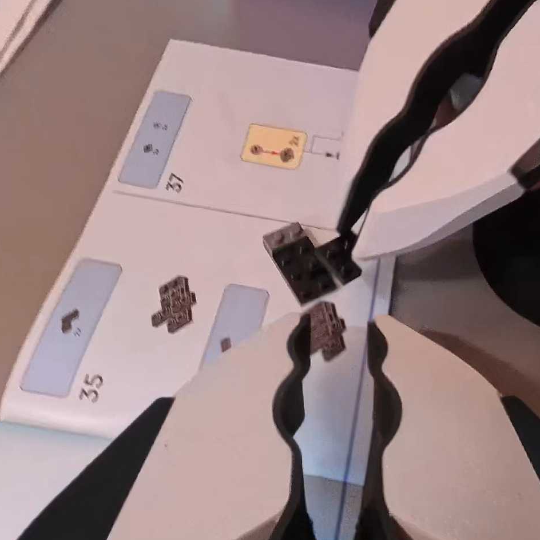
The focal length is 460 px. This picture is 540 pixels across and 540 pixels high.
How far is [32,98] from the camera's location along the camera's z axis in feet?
0.82

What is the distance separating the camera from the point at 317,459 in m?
0.15

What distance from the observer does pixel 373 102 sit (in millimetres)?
145

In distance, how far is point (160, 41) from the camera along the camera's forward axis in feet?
0.88

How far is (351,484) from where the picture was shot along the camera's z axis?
0.467ft

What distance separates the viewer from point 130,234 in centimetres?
20.5

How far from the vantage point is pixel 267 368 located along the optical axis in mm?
102

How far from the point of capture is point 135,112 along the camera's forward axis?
0.24 m
